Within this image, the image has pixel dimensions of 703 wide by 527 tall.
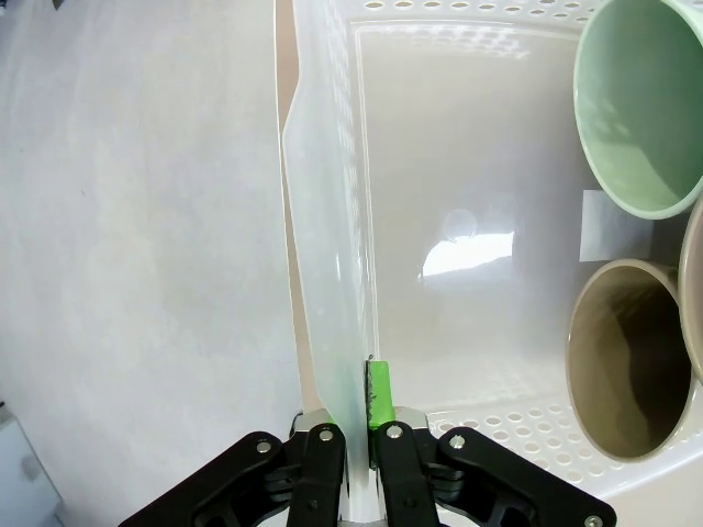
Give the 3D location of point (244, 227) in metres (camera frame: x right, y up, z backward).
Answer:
(-0.331, 0.128, -1.201)

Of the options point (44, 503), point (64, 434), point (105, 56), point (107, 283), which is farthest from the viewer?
point (44, 503)

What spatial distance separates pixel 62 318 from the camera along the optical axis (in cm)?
155.6

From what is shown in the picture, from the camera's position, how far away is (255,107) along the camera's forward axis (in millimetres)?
1076

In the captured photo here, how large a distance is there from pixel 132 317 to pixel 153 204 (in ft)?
1.627

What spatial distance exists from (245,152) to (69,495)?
3.309 m

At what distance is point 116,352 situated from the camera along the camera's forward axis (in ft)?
4.994

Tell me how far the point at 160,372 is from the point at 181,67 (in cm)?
117.5

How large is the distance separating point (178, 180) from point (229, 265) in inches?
12.91

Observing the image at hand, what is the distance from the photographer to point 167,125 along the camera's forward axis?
1.146 m

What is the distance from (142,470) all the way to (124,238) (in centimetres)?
137.9

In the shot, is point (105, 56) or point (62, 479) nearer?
point (105, 56)

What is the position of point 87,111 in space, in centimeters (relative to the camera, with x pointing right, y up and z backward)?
(-99.5, 59.5, -118.7)

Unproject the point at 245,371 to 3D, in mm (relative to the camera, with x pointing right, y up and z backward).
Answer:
(-385, -373, -1383)

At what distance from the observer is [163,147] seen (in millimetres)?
1173

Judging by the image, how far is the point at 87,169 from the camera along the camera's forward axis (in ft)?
4.143

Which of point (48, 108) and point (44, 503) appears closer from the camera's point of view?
point (48, 108)

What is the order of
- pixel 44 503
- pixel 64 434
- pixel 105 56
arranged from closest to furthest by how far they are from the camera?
1. pixel 105 56
2. pixel 64 434
3. pixel 44 503

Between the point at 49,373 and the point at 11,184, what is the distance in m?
1.063

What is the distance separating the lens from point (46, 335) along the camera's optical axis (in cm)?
163.6

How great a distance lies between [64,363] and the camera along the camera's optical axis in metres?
1.671

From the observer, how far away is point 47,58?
1.148 meters

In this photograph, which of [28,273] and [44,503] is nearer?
[28,273]
